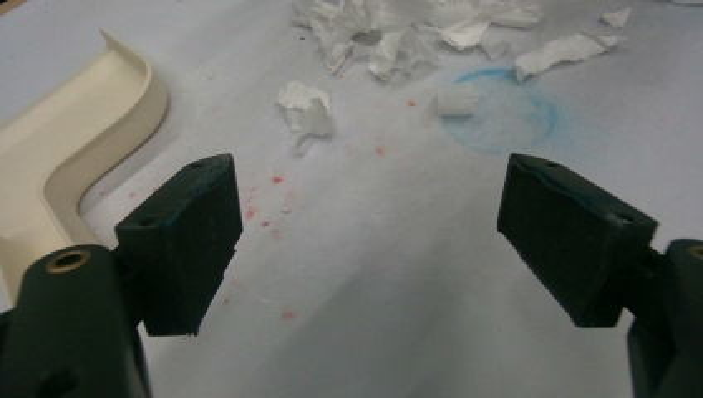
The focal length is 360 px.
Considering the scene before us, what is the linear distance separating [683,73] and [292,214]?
0.168 meters

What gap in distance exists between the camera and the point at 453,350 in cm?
10.8

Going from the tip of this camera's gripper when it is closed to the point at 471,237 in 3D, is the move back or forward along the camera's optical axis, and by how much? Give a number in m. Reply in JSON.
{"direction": "forward", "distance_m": 0.018}

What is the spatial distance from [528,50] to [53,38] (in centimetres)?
32.2

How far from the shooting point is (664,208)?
0.119m

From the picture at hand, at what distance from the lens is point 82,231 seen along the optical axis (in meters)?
0.149

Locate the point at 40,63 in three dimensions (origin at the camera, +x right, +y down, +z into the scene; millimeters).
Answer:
(-216, -94, 248)

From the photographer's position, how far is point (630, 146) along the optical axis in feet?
0.435

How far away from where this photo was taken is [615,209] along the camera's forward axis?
0.232ft

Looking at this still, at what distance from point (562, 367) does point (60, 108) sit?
27.4cm

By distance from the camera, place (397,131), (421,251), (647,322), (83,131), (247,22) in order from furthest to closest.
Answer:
1. (247,22)
2. (83,131)
3. (397,131)
4. (421,251)
5. (647,322)

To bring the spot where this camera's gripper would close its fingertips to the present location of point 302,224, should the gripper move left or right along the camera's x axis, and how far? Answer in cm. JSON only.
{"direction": "left", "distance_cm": 2.4}

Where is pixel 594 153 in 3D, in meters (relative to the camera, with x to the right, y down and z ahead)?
(0.091, -0.017, 0.134)

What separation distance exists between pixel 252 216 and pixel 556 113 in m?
0.131

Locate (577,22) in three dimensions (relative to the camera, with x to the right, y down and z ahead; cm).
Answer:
(10.8, -8.4, 17.0)

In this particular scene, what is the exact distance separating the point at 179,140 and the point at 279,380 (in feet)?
0.415

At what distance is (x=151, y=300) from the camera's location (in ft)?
0.237

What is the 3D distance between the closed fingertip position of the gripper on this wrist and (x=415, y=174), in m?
0.041

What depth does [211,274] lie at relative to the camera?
0.085 m

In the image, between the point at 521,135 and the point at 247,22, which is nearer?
the point at 521,135

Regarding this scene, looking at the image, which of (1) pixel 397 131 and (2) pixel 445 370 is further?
(1) pixel 397 131

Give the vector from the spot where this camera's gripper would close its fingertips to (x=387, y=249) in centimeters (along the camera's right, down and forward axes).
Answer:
(0.8, 2.3, 2.2)

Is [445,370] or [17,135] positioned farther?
[17,135]

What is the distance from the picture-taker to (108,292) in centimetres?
5.9

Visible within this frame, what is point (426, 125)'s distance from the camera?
6.11 inches

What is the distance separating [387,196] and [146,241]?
90mm

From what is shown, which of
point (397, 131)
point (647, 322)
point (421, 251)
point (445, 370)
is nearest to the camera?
point (647, 322)
